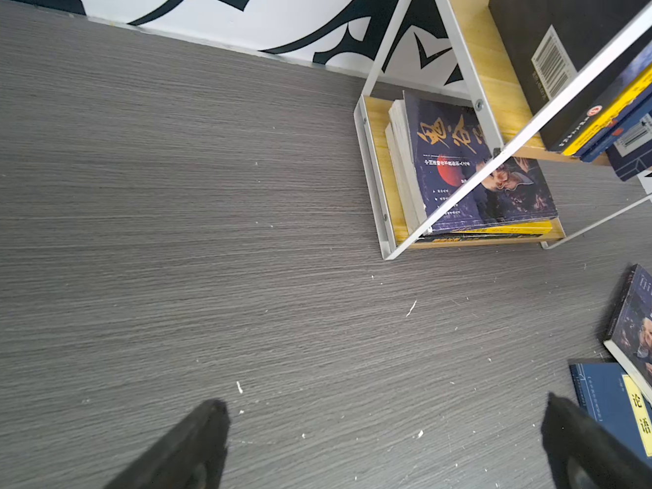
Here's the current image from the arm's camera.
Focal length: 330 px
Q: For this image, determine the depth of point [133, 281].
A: That's 12.4 inches.
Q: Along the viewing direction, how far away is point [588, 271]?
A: Around 18.8 inches.
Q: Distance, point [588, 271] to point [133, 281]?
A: 24.0 inches or so.
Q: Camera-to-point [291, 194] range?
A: Roughly 15.2 inches.
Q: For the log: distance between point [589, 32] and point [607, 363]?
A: 17.0 inches or so.
